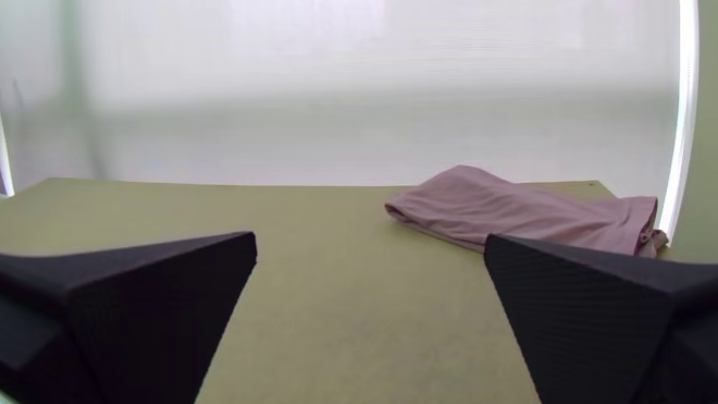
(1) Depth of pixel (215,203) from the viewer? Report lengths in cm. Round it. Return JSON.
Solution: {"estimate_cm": 56}
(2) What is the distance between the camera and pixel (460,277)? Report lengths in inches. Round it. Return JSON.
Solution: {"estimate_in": 13}
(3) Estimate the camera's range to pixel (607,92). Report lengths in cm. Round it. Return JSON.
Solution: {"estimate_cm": 52}
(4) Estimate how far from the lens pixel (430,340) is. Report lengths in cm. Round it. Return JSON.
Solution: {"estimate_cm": 27}
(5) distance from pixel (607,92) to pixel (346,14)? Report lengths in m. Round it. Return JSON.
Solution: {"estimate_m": 0.47}
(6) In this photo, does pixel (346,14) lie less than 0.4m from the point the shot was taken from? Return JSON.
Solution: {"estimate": false}
